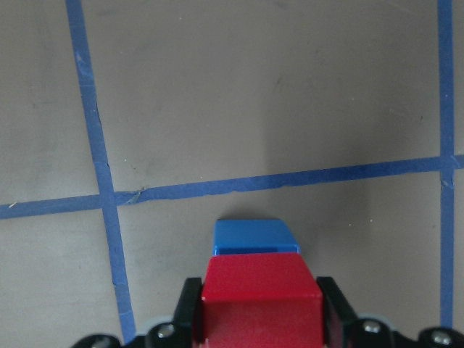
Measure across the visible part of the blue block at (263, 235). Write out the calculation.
True size ≈ 4.8 cm
Edge pixels: (213, 237), (293, 235)
Size in the image = √((293 − 213)² + (237 − 235)²) = 80 px
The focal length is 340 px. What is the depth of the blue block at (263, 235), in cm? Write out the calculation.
Depth = focal length × true size ÷ size in the image = 340 × 4.8 ÷ 80 = 20.4 cm
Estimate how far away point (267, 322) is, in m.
0.136
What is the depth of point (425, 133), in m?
0.232
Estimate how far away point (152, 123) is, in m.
0.225
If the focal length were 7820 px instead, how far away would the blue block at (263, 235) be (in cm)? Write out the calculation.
Depth = focal length × true size ÷ size in the image = 7820 × 4.8 ÷ 80 = 469.2 cm
